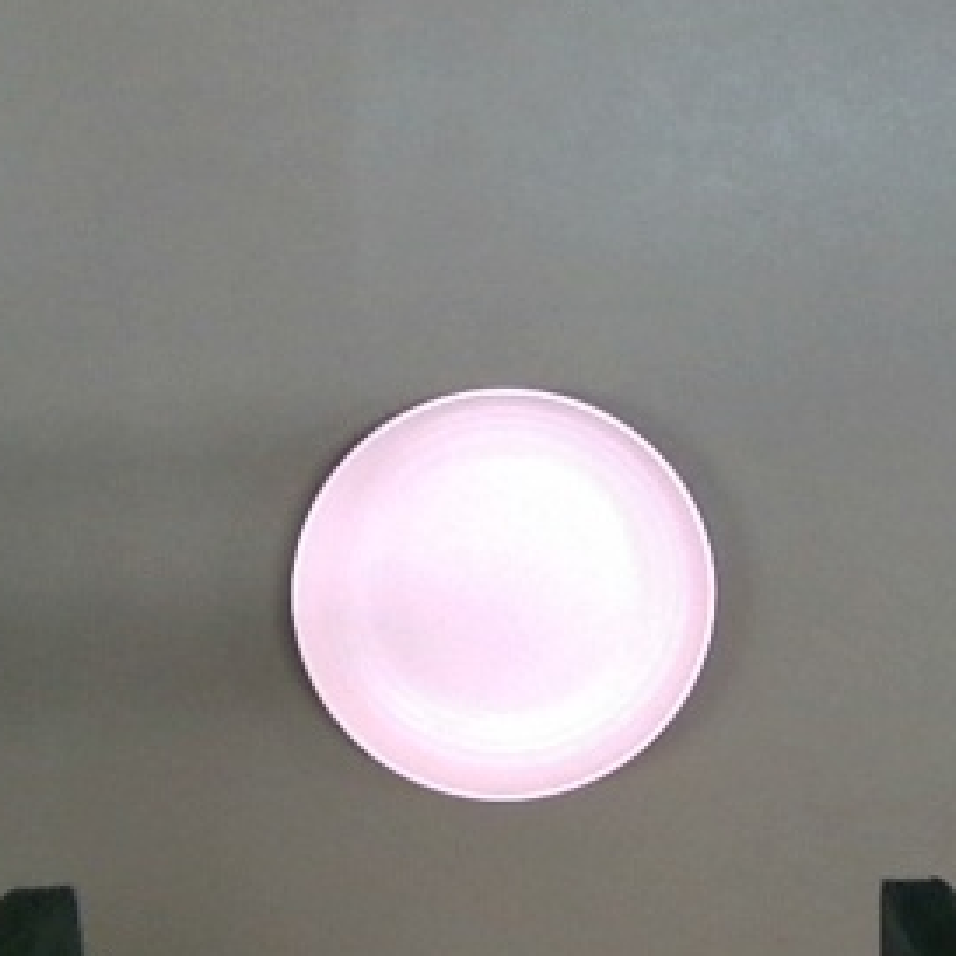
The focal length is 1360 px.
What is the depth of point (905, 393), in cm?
64.9
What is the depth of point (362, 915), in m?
0.672
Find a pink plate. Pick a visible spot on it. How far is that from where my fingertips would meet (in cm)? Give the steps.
Where the fingertips would meet: pixel (482, 908), depth ≈ 16.4 cm
Pink plate: pixel (506, 593), depth ≈ 64.7 cm
Forward = object depth - fingertip depth = 64.7 - 16.4 = 48.3 cm
Right of the fingertips ≈ -2.1 cm
Down from the fingertips ≈ 2.5 cm
Straight-line distance = sqrt(forward^2 + right^2 + down^2) = sqrt(48.3^2 + (-2.1)^2 + 2.5^2) = 48.4 cm
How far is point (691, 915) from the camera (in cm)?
67.8
